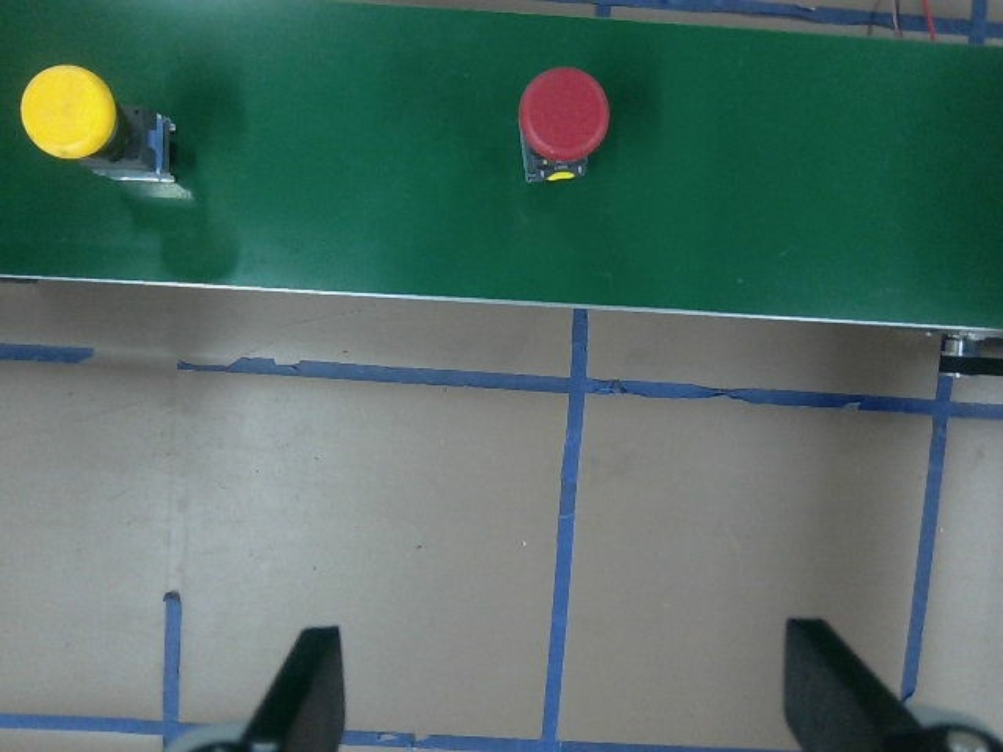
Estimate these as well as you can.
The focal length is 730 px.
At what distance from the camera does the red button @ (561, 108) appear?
Approximately 323 mm
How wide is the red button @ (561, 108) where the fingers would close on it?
Approximately 40 mm
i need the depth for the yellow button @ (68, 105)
Approximately 304 mm
